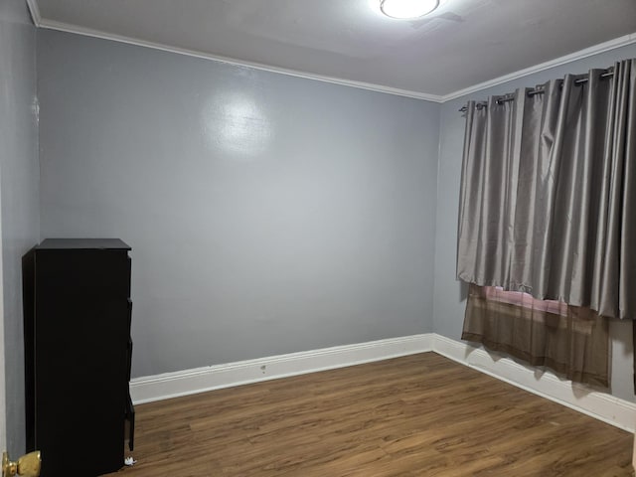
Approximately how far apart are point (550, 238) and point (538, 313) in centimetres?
61

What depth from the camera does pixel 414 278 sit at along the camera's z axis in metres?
4.00

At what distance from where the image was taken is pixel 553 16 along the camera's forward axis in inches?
89.4

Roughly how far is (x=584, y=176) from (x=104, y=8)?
10.2 feet

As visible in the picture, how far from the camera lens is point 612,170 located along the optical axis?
252 cm

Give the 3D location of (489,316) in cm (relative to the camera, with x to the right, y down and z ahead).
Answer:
(147, 67, 344)

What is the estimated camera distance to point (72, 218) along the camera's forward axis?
2605mm

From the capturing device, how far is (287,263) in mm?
3346

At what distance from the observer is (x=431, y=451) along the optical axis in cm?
233

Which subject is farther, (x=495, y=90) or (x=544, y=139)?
(x=495, y=90)

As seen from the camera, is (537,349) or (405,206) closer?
(537,349)

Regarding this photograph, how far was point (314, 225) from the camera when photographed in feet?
11.3

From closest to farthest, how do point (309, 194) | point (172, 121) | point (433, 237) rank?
point (172, 121) → point (309, 194) → point (433, 237)

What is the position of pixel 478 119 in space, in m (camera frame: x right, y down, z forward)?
(1.37, -1.01, 3.42)

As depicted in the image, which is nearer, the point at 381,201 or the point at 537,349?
the point at 537,349

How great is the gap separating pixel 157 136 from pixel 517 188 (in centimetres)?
270

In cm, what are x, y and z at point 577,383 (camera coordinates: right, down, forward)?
(183, 102, 283)

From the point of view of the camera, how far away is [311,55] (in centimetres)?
291

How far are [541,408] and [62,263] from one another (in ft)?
10.4

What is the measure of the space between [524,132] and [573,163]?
0.46 m

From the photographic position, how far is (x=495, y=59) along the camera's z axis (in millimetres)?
2932

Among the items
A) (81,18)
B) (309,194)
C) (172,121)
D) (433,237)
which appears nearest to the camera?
(81,18)

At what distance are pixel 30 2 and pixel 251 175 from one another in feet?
5.35
